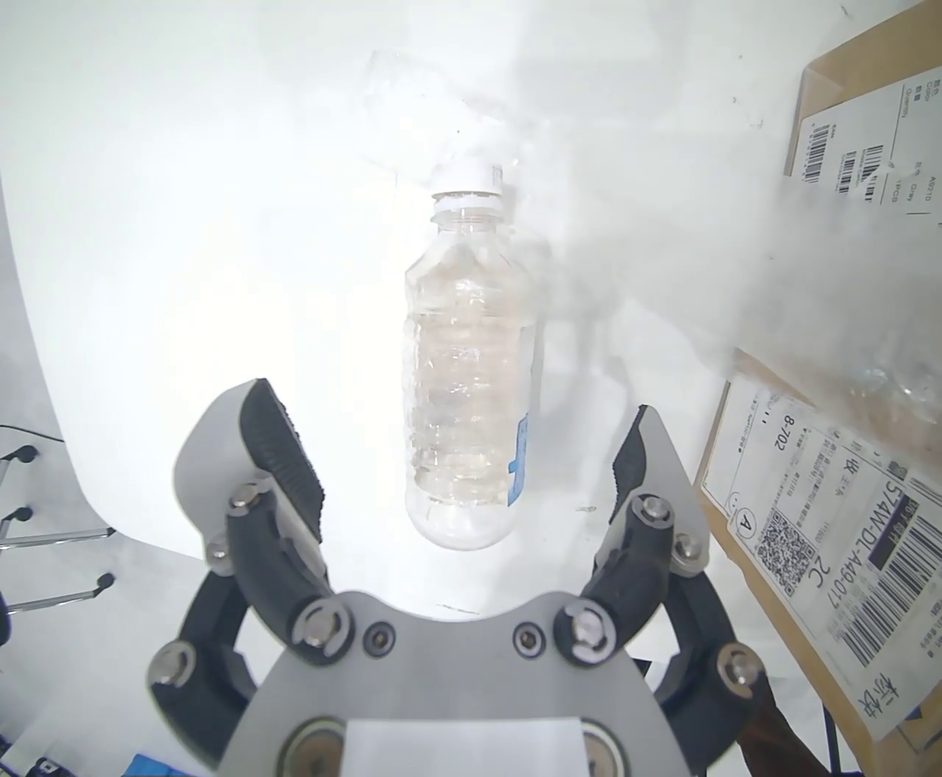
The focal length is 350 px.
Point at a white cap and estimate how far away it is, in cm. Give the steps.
Location: (466, 182)
Opposite edges: (466, 157), (468, 207)
Span in pixels = sqrt((468 - 466)^2 + (207 - 157)^2) = 50 px
Real span: about 1.8 cm
Distance from the camera = focal length * real span / span in pixels = 350 * 1.8 / 50 = 12.6 cm
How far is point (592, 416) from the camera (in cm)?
21.2
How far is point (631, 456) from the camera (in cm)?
11.0
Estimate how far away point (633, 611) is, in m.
0.063
